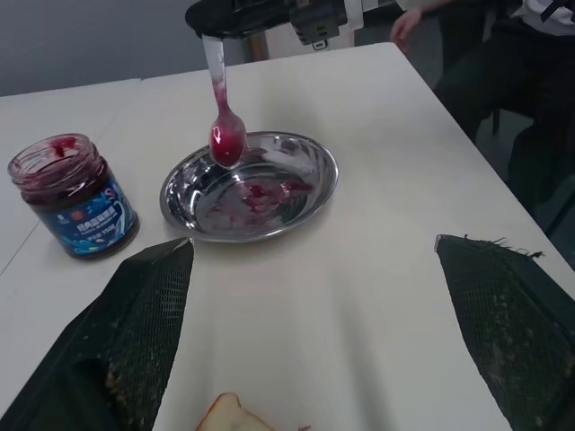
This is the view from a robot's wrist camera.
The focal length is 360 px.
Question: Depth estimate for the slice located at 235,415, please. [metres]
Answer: Depth: 0.160 metres.

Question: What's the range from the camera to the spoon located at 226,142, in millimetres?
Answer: 258 millimetres or so.

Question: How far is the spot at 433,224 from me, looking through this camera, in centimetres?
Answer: Close to 25.2 centimetres.

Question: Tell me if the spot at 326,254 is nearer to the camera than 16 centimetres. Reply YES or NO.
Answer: NO.

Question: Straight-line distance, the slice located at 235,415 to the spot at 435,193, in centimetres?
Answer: That's roughly 21.2 centimetres.

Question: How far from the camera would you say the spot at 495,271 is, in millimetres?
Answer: 75 millimetres, roughly.

